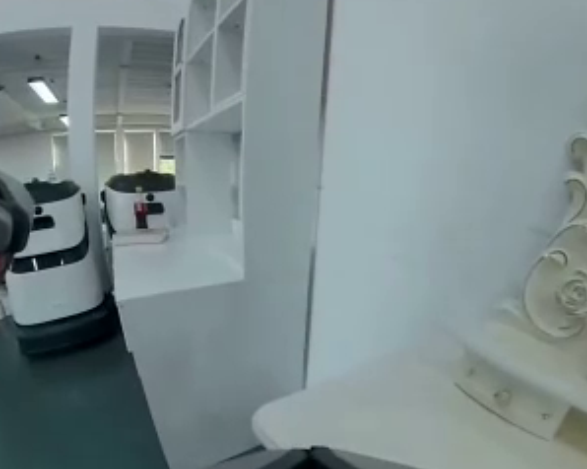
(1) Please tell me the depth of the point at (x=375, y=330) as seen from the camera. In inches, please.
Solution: 31.5 in
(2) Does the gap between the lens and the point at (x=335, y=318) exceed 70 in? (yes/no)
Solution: no
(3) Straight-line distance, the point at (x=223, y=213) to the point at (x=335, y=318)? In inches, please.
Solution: 37.2 in
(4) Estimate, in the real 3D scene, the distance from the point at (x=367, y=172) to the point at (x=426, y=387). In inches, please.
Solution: 22.9 in
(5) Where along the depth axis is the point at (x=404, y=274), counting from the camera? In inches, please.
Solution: 28.2 in
